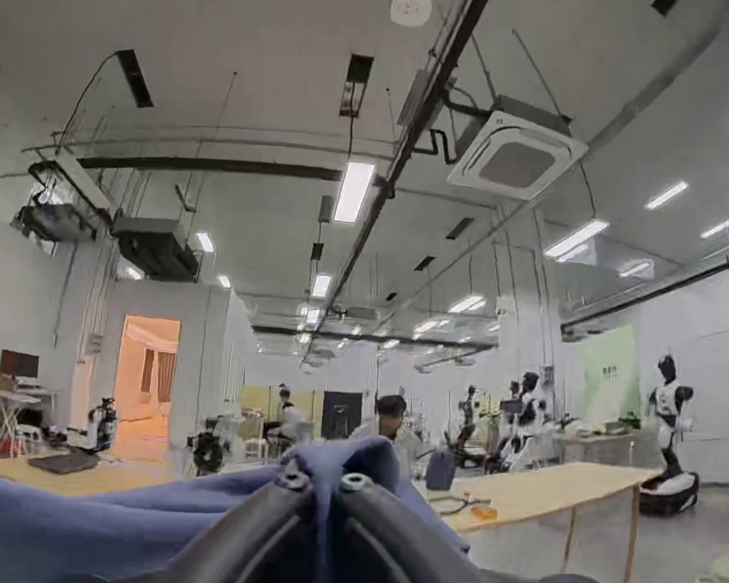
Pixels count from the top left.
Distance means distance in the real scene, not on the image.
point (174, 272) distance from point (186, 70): 3.41 meters
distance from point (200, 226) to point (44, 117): 4.68 meters
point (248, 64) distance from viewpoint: 4.00 meters
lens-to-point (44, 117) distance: 4.01 meters
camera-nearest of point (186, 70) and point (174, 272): point (186, 70)
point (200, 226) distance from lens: 8.14 meters
